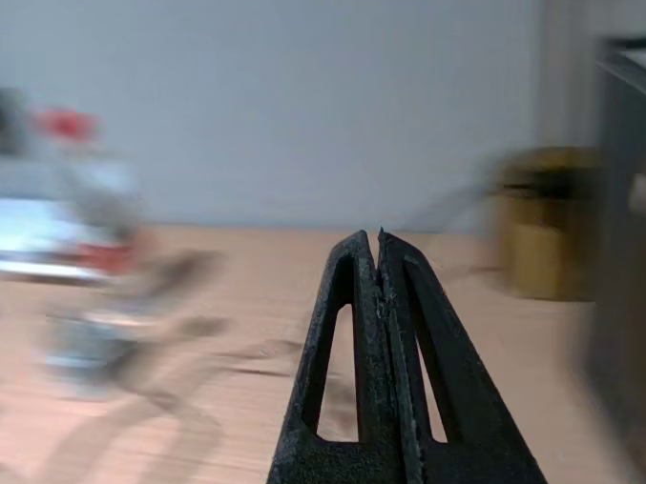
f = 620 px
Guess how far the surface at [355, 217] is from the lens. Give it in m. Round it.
roughly 0.74 m
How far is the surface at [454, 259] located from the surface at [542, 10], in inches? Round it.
roughly 10 in
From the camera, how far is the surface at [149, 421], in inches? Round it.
roughly 20 in
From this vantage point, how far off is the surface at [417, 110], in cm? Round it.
roughly 65 cm
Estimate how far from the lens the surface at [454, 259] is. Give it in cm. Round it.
roughly 65 cm
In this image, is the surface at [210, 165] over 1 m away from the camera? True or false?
false
